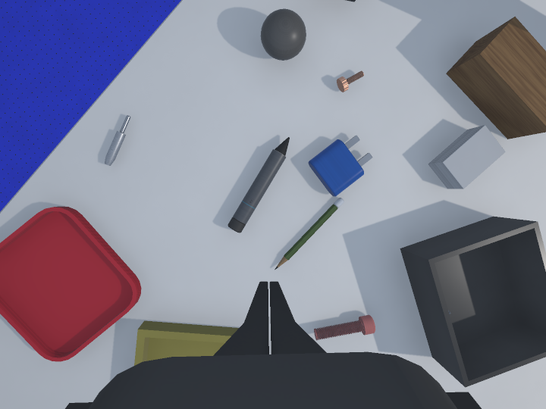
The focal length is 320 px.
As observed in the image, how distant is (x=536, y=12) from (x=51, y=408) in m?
0.65

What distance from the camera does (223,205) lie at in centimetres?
32.4

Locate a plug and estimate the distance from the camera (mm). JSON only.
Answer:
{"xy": [338, 166], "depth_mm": 314}

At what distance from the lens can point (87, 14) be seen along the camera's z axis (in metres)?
0.97

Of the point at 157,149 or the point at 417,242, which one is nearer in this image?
the point at 157,149

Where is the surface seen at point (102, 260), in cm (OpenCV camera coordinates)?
(-16.8, 5.6, 31.5)

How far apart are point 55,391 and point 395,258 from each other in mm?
375

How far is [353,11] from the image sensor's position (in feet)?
1.06

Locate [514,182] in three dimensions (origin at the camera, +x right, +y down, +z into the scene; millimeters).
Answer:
(264, -24, 348)

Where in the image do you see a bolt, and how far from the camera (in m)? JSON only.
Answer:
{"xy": [346, 328], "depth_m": 0.327}

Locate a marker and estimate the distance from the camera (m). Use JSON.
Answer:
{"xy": [258, 187], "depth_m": 0.311}

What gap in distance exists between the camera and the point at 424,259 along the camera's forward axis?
0.29m

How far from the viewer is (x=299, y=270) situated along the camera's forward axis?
0.33 meters

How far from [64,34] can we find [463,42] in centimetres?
109.9

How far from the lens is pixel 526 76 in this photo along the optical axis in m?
0.29

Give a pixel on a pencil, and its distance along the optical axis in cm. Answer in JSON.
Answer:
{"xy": [311, 231], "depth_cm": 32.6}

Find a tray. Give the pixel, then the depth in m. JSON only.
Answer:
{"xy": [62, 283], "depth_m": 0.313}

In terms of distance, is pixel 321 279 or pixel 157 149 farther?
pixel 321 279

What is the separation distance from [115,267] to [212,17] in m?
0.27

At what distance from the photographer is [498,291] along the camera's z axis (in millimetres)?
350

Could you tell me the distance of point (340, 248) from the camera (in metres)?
0.34

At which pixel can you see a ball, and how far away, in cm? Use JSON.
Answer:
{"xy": [283, 34], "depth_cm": 28.0}
